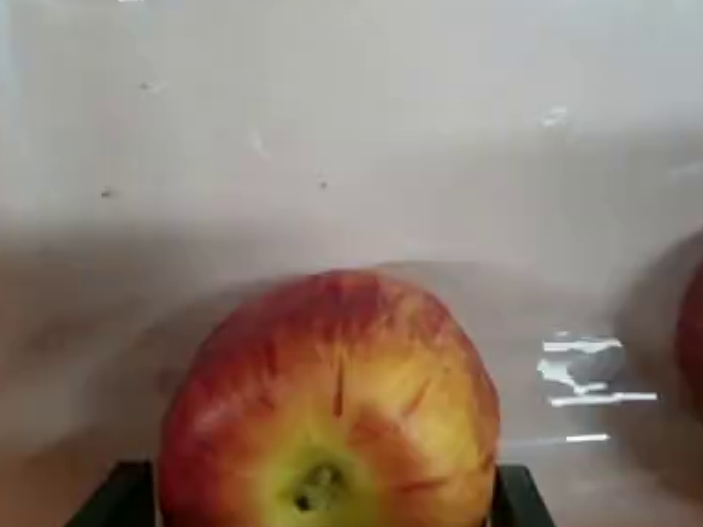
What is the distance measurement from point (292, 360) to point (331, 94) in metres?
0.073

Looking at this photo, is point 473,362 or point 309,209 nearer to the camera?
point 473,362

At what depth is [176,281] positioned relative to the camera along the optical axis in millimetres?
179

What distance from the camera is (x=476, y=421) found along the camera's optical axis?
0.127 metres

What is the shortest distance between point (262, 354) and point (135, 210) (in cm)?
7.0

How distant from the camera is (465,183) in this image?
173 mm

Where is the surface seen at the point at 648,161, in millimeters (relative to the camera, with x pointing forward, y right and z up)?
(170, 71, 25)

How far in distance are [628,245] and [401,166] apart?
0.059 m

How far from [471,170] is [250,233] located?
0.183 ft

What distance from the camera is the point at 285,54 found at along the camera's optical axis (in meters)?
0.167

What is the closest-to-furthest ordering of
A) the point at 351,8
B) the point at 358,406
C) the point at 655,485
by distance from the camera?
the point at 358,406
the point at 351,8
the point at 655,485

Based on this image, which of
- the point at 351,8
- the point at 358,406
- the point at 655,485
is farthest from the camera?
the point at 655,485

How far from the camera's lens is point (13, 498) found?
0.194 meters

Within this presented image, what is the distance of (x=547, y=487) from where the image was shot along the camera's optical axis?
18.7cm

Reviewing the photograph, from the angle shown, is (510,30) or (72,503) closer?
(510,30)

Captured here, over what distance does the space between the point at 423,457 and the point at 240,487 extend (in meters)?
0.031

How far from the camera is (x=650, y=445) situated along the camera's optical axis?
0.606 ft

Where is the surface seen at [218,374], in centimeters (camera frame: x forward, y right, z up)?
(12.6, -2.3, -1.9)

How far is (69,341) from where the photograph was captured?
18.3 cm

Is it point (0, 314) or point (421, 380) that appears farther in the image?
point (0, 314)

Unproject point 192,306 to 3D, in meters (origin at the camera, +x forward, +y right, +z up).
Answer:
(0.181, -0.040, -0.011)

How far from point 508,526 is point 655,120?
0.102m

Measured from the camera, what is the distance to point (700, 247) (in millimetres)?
174
